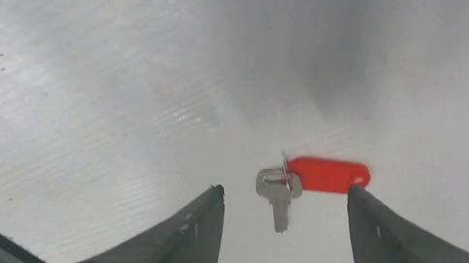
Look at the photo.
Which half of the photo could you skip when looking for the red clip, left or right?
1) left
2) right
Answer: 1)
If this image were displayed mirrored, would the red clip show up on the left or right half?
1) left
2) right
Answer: 1)
